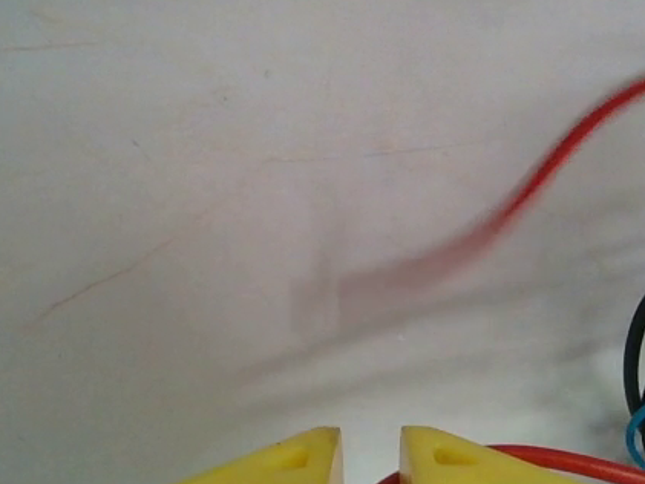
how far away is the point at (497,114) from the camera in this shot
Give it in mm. 150 millimetres.
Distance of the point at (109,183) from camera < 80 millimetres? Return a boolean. False
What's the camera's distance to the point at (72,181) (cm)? 11.4 centimetres.
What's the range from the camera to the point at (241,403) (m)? 0.120 metres.
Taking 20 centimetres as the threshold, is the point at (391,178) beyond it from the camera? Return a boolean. False
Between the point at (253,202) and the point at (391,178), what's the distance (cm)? 3.3 centimetres.
